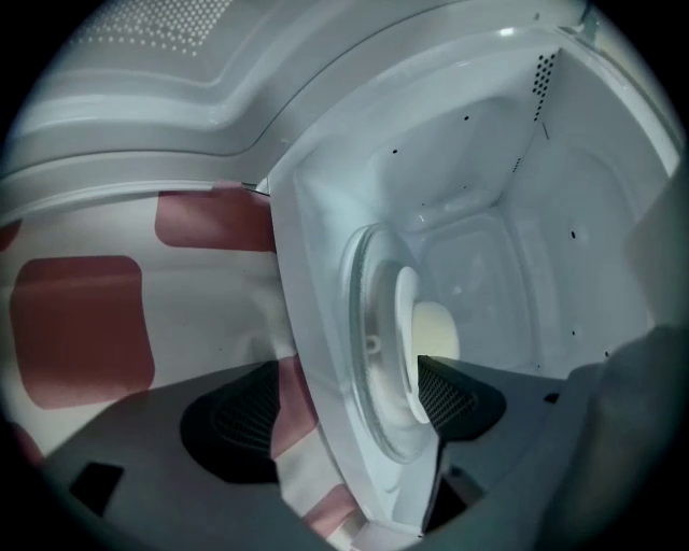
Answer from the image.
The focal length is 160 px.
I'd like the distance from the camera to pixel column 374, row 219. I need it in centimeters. about 16.9 cm
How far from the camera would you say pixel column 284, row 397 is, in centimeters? about 8.9 cm
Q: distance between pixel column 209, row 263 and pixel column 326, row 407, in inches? about 4.3 in
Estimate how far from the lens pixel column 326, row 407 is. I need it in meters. about 0.080 m
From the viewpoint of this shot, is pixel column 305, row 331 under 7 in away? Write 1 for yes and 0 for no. 1
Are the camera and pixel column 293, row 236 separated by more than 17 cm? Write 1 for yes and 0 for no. 0
